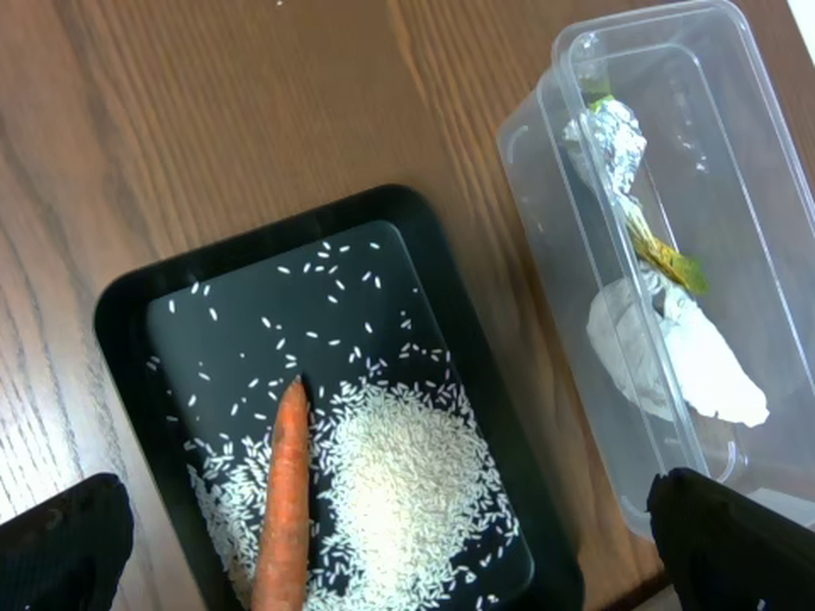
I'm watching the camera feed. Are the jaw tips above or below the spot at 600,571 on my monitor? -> above
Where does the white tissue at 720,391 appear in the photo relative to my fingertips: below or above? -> above
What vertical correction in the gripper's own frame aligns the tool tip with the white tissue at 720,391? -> down 13.2 cm
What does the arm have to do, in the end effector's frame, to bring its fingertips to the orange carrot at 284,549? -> left 5.4 cm / down 17.3 cm / forward 13.5 cm
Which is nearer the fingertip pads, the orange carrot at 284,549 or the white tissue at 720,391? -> orange carrot
